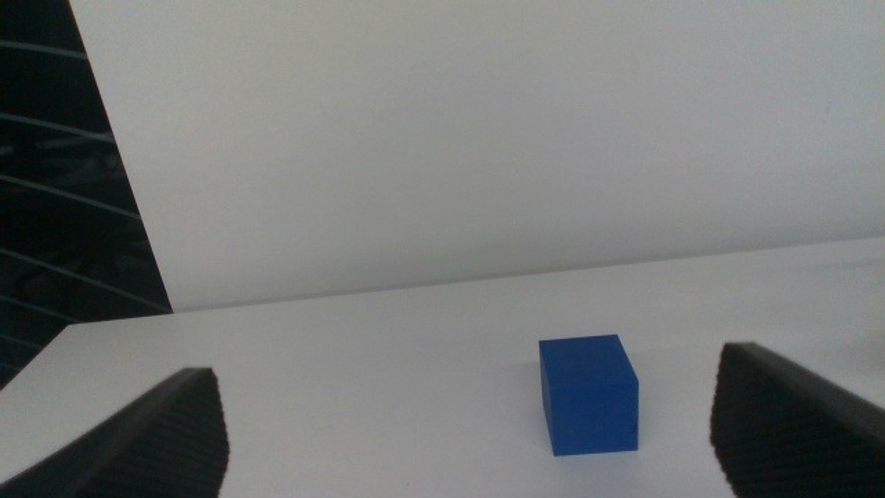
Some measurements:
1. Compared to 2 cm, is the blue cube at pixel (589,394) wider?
Yes.
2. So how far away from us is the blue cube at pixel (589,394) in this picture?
35 cm.
